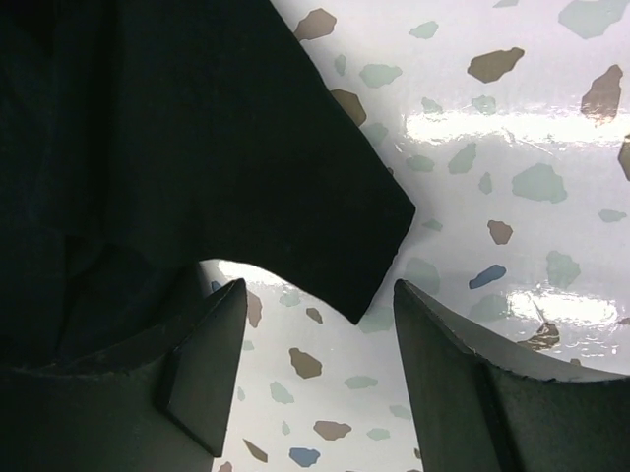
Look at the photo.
> How far does the camera sit from the shirt seen at (178, 147)?
approximately 17.7 cm
> How far does the camera sit from the spot at pixel (216, 338)?
approximately 10.7 cm
> How far does the camera sit from the spot at pixel (562, 191)?
approximately 14.8 cm
> How far does the camera sit from the spot at pixel (286, 303)?
approximately 19.8 cm
> How far does the camera sit from the spot at pixel (589, 345)?
approximately 15.5 cm
